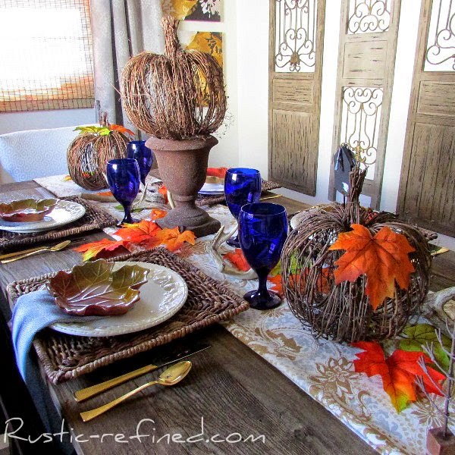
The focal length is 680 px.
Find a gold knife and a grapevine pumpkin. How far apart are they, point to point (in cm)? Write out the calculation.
Gold knife: pixel (127, 377), depth: about 108.0 cm
Grapevine pumpkin: pixel (354, 286), depth: about 106.1 cm
Offset across the image: about 38.5 cm
Depth offset = 108.0 - 106.1 = 1.9 cm
Straight-line distance = sqrt(offset across the image^2 + depth offset^2) = sqrt(38.5^2 + 1.9^2) = 38.5 cm
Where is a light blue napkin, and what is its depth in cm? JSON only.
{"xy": [23, 336], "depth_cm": 113.9}
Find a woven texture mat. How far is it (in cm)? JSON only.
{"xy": [118, 348], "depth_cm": 112.1}
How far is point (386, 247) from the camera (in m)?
1.05
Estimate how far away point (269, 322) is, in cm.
122.9
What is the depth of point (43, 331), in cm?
115.9
